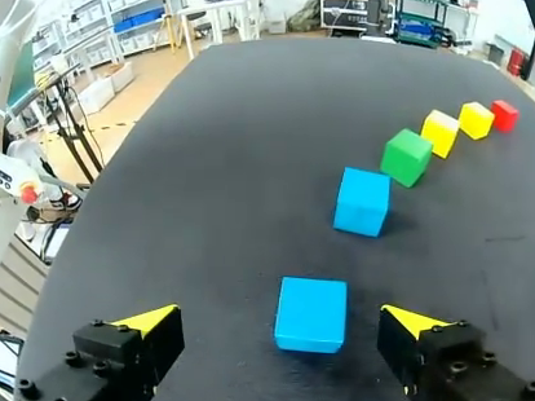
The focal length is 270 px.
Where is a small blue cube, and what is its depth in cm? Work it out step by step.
Pixel: (313, 314)
Opposite edges: (276, 312), (345, 318)
Size in pixels = √((345 - 276)² + (318 - 312)²) = 69 px
Real size ≈ 3.0 cm
Depth = focal length · real size / size in pixels = 270 · 3.0 / 69 = 11.7 cm
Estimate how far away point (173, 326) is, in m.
0.097
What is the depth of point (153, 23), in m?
3.064
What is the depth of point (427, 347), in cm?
6.3
